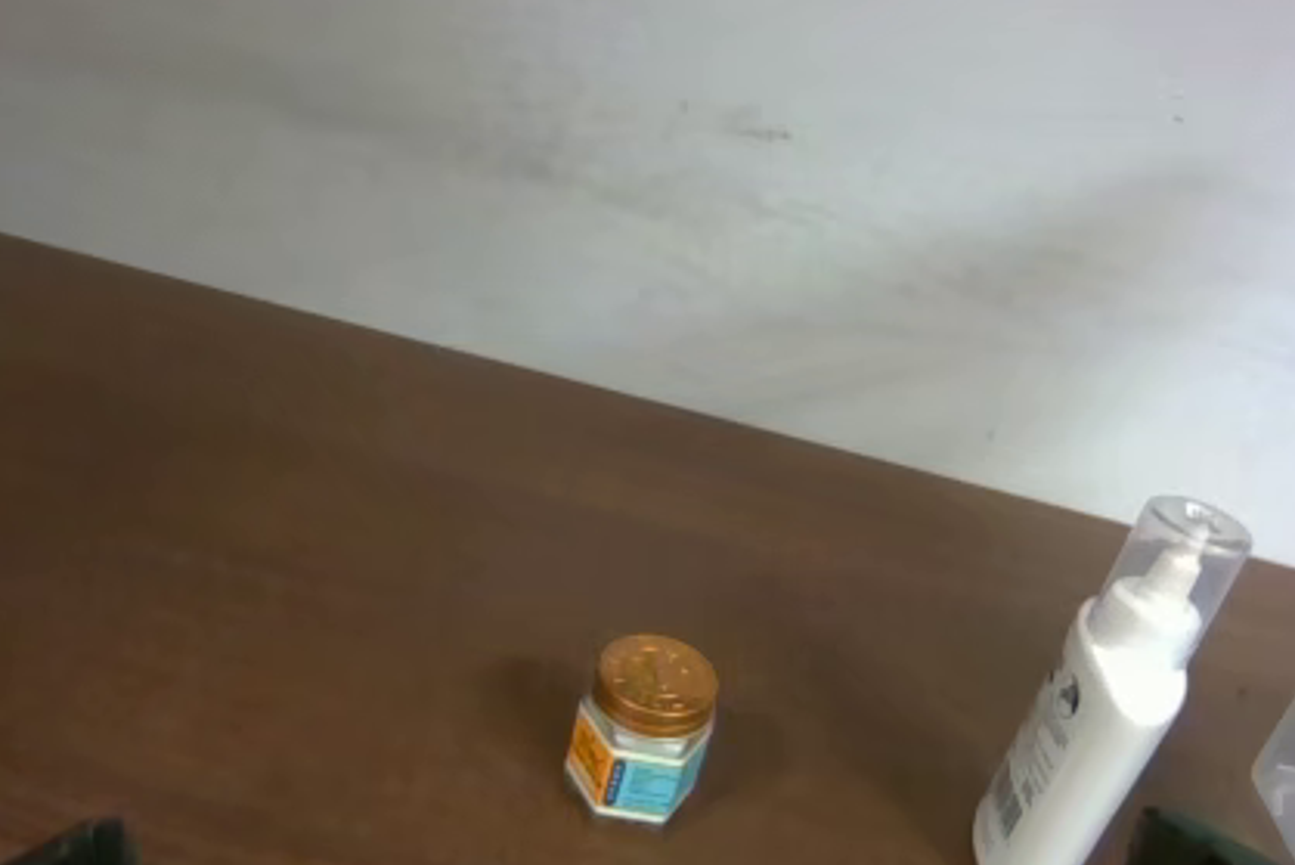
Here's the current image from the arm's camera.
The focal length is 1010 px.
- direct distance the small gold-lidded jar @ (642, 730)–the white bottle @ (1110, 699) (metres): 0.134
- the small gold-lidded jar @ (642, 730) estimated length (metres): 0.060
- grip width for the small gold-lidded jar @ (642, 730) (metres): 0.041
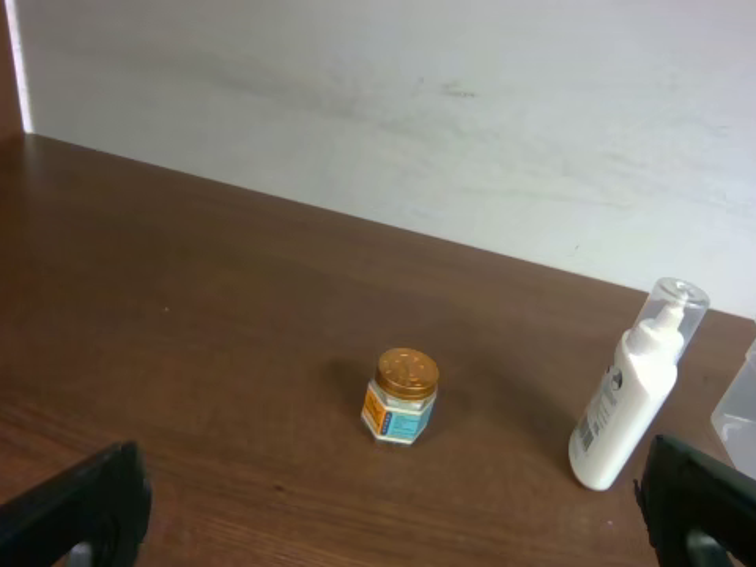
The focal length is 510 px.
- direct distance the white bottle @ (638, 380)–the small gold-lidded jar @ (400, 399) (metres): 0.134
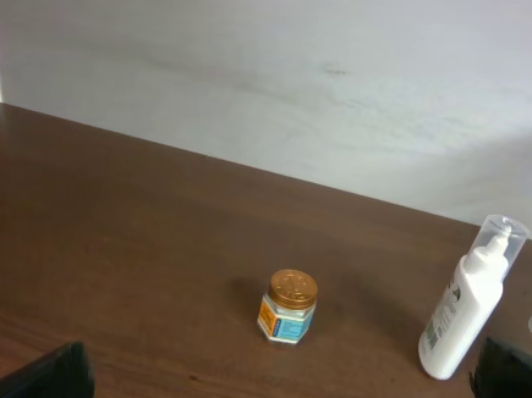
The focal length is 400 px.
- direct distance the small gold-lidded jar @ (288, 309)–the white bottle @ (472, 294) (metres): 0.134
